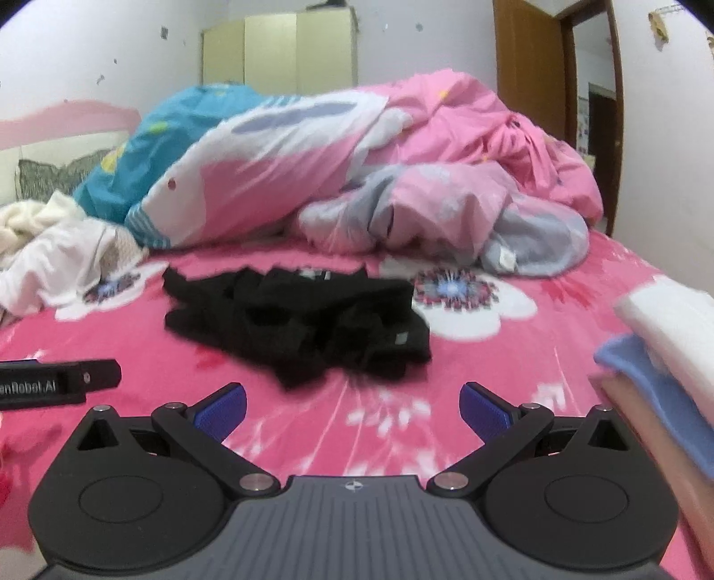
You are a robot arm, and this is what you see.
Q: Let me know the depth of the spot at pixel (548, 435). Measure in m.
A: About 0.076 m
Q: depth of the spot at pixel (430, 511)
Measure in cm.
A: About 5.0 cm
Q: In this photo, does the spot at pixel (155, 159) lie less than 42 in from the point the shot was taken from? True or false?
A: True
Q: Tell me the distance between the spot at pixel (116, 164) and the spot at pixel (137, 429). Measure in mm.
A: About 840 mm
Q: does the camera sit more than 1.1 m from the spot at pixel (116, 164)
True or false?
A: False
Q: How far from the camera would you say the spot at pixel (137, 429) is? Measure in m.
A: About 0.074 m
